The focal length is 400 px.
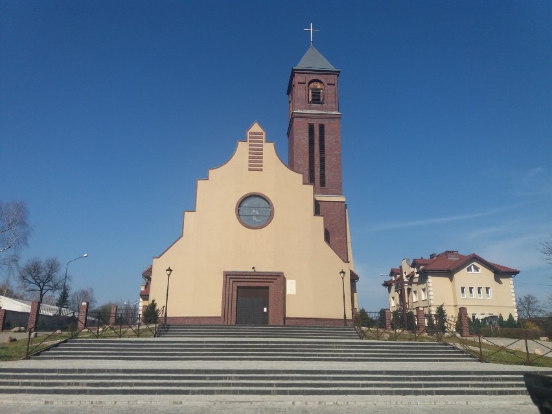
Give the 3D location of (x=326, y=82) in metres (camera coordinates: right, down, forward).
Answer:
(4.29, -10.49, 33.44)

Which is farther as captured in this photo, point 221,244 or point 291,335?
point 221,244

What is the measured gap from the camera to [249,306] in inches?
961

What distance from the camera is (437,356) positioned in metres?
16.3

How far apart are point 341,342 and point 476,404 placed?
751 cm

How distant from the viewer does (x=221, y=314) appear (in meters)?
24.0

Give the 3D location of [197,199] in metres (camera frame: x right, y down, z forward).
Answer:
(-5.19, -0.51, 26.12)

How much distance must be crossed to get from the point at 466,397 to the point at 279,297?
13.8 metres

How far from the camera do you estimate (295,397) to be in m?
11.0

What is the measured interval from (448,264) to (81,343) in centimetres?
3568

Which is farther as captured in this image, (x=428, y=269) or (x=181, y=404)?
(x=428, y=269)

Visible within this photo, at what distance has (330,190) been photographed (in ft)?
99.5

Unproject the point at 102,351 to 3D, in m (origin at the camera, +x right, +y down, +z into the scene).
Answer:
(-7.01, 5.82, 15.98)

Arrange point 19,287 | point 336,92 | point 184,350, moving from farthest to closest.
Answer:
point 19,287 → point 336,92 → point 184,350

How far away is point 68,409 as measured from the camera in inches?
373

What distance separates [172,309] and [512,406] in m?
18.5

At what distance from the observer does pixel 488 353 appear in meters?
17.4

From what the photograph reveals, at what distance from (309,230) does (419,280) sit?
22.3 metres

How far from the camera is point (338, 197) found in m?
30.0

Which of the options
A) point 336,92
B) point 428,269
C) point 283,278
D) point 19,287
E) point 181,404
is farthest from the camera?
point 19,287

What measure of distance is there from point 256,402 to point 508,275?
37765mm

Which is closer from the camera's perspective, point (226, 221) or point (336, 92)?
point (226, 221)

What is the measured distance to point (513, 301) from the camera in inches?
1544
